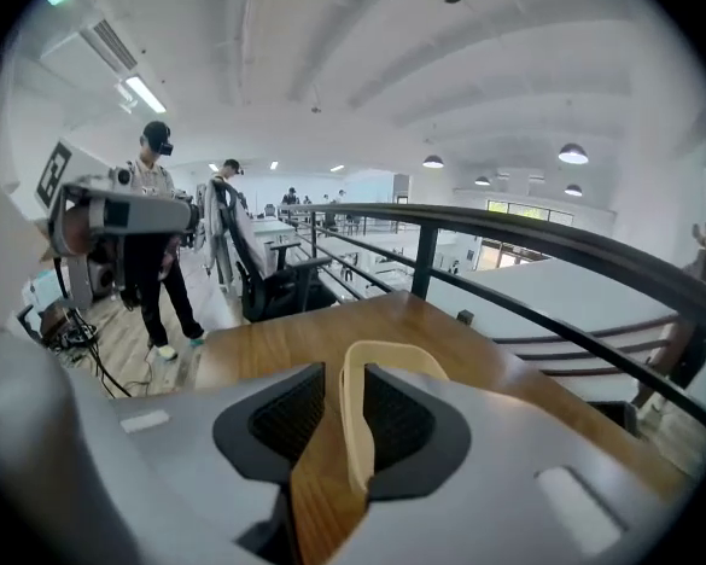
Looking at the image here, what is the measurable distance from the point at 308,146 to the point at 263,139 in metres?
1.126

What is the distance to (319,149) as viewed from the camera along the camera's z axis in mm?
3994

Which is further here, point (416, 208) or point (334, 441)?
point (416, 208)

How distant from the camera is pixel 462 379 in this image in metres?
0.276

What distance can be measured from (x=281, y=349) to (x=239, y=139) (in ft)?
17.254

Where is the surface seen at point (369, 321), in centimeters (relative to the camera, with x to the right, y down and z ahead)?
(4.2, 9.8, 44.9)

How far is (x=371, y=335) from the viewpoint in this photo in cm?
40.0

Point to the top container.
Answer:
(390, 360)

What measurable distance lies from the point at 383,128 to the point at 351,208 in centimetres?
472.8

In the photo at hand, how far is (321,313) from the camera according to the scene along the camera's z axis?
0.473 m

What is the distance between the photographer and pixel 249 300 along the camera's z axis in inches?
38.24

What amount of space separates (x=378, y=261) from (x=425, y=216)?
14.233 ft

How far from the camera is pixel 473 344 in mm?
360

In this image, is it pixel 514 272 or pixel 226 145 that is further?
pixel 226 145

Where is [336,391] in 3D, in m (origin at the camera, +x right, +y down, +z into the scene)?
(-0.026, 0.172, 0.263)

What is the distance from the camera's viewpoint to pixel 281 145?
12.103 feet

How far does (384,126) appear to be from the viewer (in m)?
3.899

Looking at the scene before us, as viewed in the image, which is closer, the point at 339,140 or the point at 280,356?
the point at 280,356
